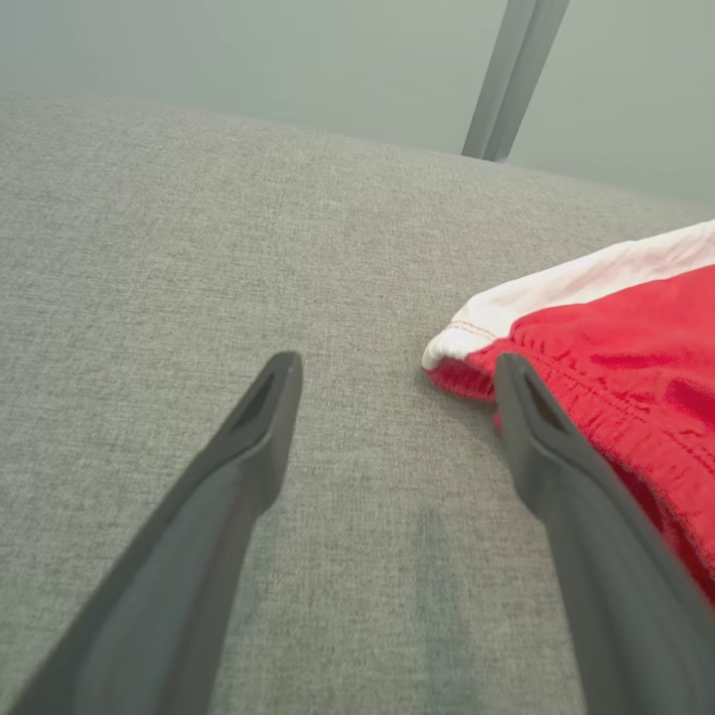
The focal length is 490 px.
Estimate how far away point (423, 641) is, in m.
0.116
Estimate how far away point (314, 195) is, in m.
0.238
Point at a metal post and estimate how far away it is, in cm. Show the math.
Location: (512, 80)
Endpoints: (488, 66), (535, 85)
Size in the image = sqrt((535 - 488)^2 + (85 - 66)^2) = 51 px
True size ≈ 6.1 cm
Depth = focal length * true size / size in the image = 490 * 6.1 / 51 = 58.6 cm
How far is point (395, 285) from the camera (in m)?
0.202
